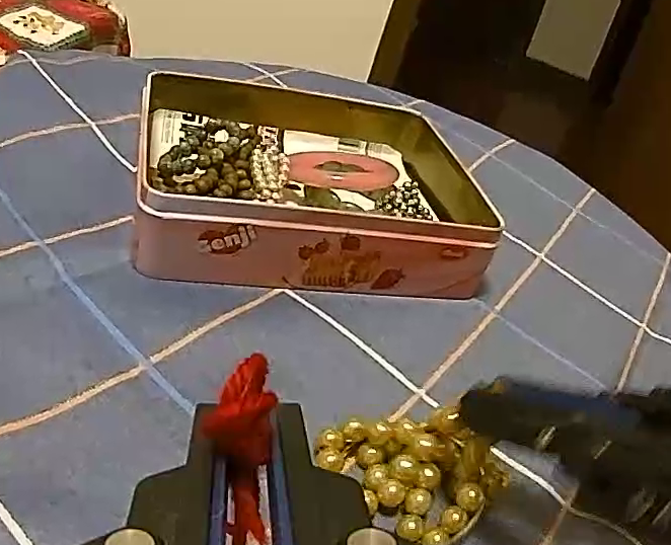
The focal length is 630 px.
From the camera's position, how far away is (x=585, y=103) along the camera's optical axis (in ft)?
10.91

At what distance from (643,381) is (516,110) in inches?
116.83

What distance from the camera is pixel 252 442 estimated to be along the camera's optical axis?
114mm

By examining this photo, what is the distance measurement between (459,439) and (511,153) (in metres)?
0.36

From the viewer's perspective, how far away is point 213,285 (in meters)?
0.30

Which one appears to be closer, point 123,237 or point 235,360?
point 235,360

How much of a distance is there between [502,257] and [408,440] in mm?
212

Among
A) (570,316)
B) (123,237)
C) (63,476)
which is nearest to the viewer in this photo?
(63,476)

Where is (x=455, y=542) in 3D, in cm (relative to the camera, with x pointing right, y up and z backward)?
(4.9, -10.3, -22.2)

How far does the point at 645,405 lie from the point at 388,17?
1.46 metres

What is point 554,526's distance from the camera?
24.8 centimetres

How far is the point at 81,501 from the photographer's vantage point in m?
0.19

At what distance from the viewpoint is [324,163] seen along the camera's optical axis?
15.70 inches

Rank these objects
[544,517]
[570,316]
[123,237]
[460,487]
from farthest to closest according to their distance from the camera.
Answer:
[570,316], [123,237], [544,517], [460,487]

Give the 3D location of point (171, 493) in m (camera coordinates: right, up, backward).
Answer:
(-0.025, -0.035, -0.091)

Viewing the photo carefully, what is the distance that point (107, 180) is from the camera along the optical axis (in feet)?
1.12

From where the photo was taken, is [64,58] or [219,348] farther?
[64,58]

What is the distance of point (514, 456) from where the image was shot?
274 millimetres

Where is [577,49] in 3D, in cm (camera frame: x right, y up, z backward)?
(139.3, 122.5, -316.6)

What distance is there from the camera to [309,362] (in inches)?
11.23

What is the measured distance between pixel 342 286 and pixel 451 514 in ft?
0.48

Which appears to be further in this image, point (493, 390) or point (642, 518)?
point (493, 390)

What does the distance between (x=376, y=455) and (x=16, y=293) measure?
17.0 centimetres
